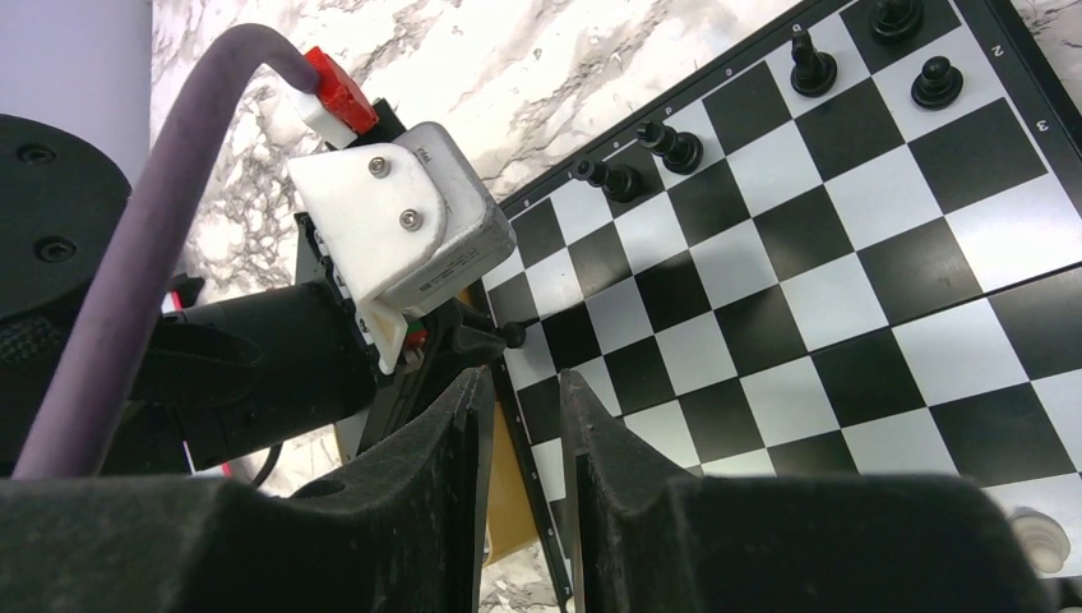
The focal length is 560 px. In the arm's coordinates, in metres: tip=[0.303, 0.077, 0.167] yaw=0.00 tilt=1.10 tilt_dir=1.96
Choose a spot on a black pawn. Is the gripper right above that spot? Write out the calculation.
Black pawn: pixel (674, 146)
Going straight down, the gripper lands at: (708, 371)
Offset right in the picture ≈ -0.002 m
Offset up in the picture ≈ 0.100 m
Picture right, in the arm's axes = (cos(yaw), sin(yaw)) = (cos(0.00), sin(0.00)) = (1.000, 0.000)
Picture up, in the arm's axes = (-sin(yaw), cos(yaw)) = (0.000, 1.000)
Move = offset right · picture right + offset up · picture up = -0.002 · (1.000, 0.000) + 0.100 · (0.000, 1.000) = (-0.002, 0.100) m
New position = tip + move = (0.303, 0.077) + (-0.002, 0.100) = (0.301, 0.177) m
Length of the move = √((-0.002)² + 0.100²) = 0.100 m
Lined up (within 0.02 m)? 0.100 ≥ 0.02, so no
